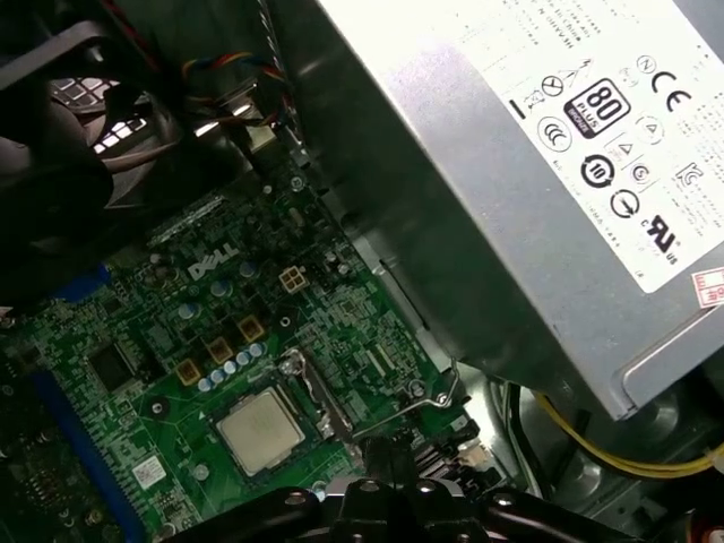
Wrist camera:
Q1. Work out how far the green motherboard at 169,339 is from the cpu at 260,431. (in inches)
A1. It's about 2.5in.

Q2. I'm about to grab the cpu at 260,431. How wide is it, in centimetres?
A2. 3.2cm or so.

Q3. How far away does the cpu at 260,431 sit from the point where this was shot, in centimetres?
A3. I'd say 21.1cm.

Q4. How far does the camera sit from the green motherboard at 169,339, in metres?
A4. 0.221m from the camera.

